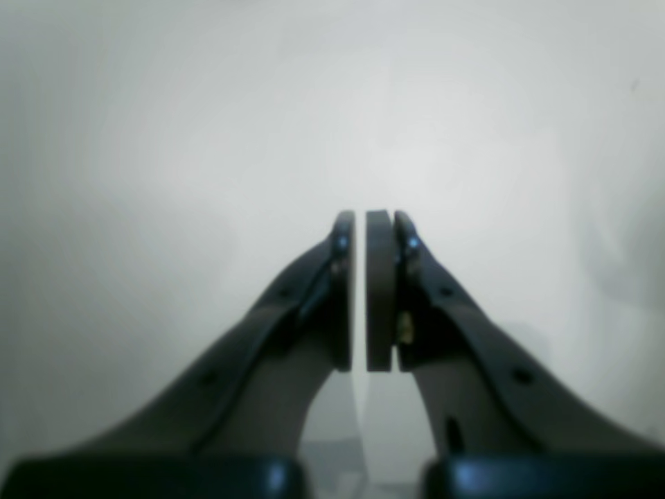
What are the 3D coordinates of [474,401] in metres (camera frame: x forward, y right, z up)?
(0.062, 0.025, -0.026)

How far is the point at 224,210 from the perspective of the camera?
0.176m

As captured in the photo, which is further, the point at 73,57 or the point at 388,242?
the point at 73,57

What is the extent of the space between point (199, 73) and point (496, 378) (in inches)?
7.05

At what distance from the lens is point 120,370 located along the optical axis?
0.176m

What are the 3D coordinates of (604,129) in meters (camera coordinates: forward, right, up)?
(0.161, 0.125, 0.056)

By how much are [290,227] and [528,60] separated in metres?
0.134

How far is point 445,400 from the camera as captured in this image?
78mm

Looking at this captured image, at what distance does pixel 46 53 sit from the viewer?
183 mm

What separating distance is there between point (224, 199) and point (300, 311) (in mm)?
110

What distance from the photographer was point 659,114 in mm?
159

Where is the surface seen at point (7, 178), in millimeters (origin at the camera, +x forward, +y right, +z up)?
(182, -145, 32)

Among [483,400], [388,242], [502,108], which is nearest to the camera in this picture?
[483,400]

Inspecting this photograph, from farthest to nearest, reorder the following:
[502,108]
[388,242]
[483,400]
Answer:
[502,108] > [388,242] > [483,400]

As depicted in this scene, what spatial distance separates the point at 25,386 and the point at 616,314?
10.48 inches

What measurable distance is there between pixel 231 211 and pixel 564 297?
0.155m

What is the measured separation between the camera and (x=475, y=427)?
0.063m

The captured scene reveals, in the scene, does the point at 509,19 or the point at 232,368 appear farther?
the point at 509,19

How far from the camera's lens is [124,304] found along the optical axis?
178 mm

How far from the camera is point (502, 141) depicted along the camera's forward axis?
0.166 meters

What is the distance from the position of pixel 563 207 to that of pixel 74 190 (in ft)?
0.726

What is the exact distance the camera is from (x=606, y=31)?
16.3 centimetres

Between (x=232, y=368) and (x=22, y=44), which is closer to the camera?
(x=232, y=368)
